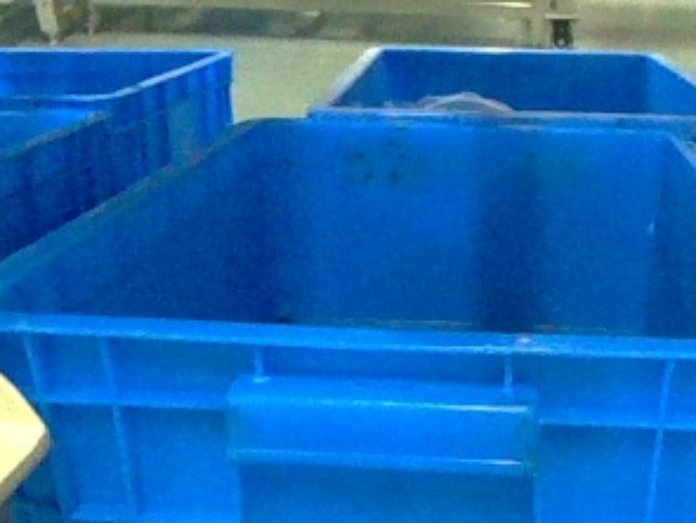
> What depth would a depth sensor at the camera report for the crate at (414, 406) in mm?
Approximately 303 mm.
> How far is the surface at (38, 232) from where the picture was taken in mm?
Approximately 662 mm.
> Is the surface at (520, 488) or is the surface at (93, 286) the farther one from the camera?
The surface at (93, 286).
> Check which of the surface at (71, 380) and the surface at (390, 140) is farther from the camera.
The surface at (390, 140).
> I want to know how far the surface at (633, 505) is from the camera. Answer in mm.
Approximately 317 mm.
> Can you estimate how far the crate at (414, 406) is from the surface at (520, 488) in mm?
Approximately 54 mm.
